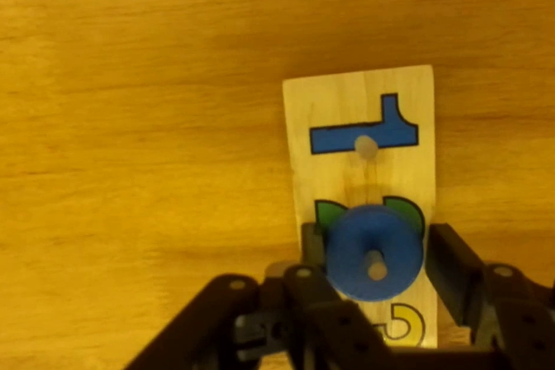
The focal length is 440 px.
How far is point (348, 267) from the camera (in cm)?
16.2
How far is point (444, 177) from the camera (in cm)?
17.3
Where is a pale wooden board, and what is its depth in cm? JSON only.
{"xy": [327, 99], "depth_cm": 16.0}
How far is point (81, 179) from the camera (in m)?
0.176
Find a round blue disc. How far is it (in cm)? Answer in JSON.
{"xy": [369, 230], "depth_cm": 16.0}
